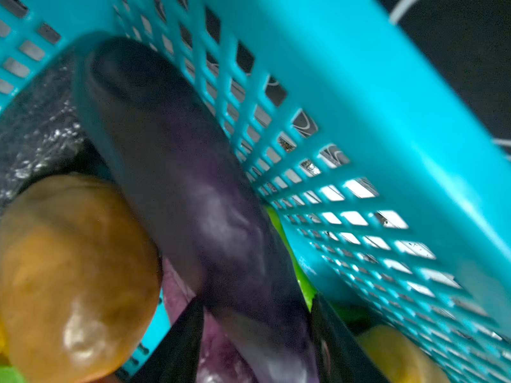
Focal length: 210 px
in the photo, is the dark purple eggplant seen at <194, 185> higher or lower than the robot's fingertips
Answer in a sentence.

The dark purple eggplant seen at <194, 185> is higher in the photo.

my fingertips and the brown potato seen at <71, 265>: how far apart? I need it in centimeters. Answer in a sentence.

The brown potato seen at <71, 265> sits 7.3 centimeters from the gripper's fingertips.

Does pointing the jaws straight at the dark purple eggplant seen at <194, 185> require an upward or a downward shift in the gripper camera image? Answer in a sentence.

To point straight at the dark purple eggplant seen at <194, 185>, the robot's hand shifts in its camera picture up.

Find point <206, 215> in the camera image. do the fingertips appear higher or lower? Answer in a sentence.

In the camera image, the fingertips appear lower than point <206, 215>.

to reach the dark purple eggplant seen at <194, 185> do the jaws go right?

no

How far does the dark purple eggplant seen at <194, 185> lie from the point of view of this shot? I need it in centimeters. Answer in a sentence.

Seen from the camera, the dark purple eggplant seen at <194, 185> lies at a depth of 7.0 centimeters.

